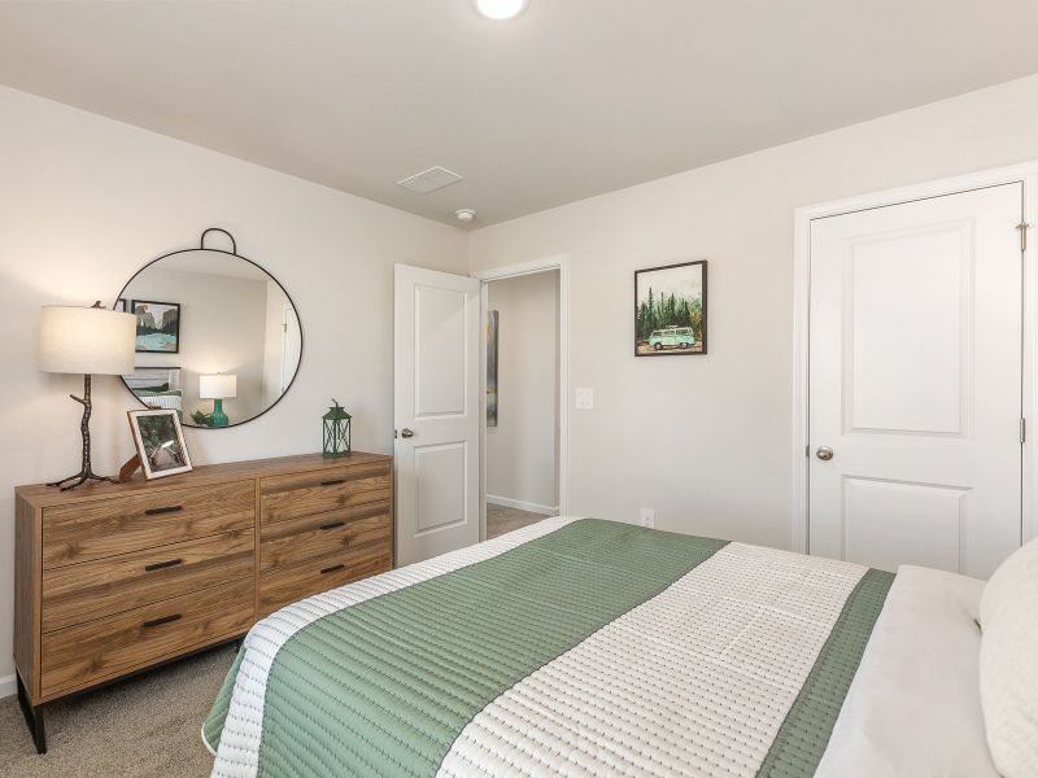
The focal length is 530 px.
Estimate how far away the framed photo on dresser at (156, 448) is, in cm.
237.3
